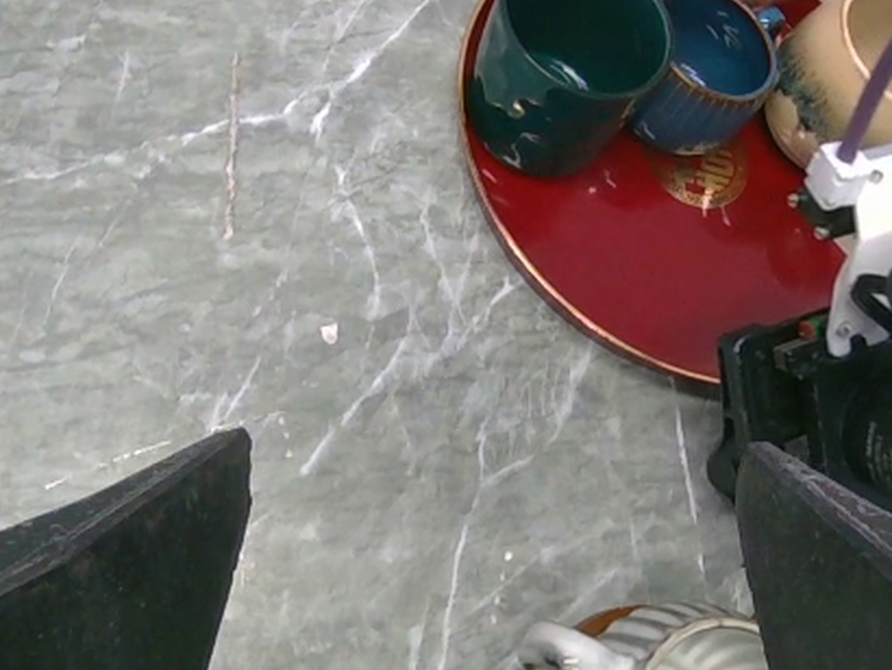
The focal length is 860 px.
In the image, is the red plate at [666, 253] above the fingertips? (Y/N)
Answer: Y.
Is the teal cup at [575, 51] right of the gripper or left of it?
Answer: The answer is right.
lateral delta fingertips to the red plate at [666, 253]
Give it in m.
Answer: Approximately 0.081 metres to the right.
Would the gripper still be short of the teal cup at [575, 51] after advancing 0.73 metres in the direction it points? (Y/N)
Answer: N
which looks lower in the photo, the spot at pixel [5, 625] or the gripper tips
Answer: The spot at pixel [5, 625] is lower in the photo.
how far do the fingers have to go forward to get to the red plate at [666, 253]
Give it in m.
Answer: Roughly 0.267 metres.
